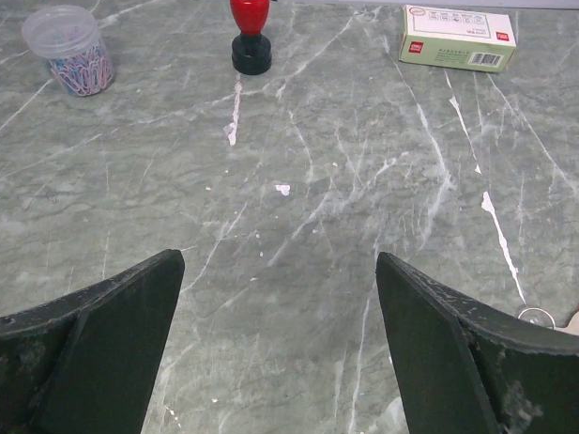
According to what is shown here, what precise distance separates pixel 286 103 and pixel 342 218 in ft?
0.440

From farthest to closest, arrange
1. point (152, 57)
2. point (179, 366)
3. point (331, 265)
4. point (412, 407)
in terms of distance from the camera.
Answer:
point (152, 57), point (331, 265), point (179, 366), point (412, 407)

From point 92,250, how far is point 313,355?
182 millimetres

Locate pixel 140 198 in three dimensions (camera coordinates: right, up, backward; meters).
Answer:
(-0.122, 0.015, -0.301)

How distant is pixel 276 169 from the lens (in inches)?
12.68

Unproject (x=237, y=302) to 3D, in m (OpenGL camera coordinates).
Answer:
(-0.037, -0.061, -0.265)

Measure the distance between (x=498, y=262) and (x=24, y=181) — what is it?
15.46 inches

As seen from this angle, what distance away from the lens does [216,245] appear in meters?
0.285

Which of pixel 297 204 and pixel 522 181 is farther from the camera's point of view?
pixel 522 181

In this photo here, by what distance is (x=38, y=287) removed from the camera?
26.3 centimetres

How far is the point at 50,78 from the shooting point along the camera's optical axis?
1.183ft

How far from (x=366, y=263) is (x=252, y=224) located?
9.5cm

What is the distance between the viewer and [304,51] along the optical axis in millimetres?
399

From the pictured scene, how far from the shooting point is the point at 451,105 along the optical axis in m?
0.371

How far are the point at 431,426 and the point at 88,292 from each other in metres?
0.097

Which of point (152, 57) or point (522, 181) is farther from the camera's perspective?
point (152, 57)

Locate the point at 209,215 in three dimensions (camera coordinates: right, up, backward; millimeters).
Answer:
(-64, 1, -297)

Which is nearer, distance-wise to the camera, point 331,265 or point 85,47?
point 331,265

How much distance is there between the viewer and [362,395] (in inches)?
9.42

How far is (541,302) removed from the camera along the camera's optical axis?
0.276m

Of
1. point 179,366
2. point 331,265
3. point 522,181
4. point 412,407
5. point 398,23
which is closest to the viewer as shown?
point 412,407

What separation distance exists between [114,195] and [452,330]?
286 millimetres

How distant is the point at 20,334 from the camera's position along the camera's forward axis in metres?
0.062
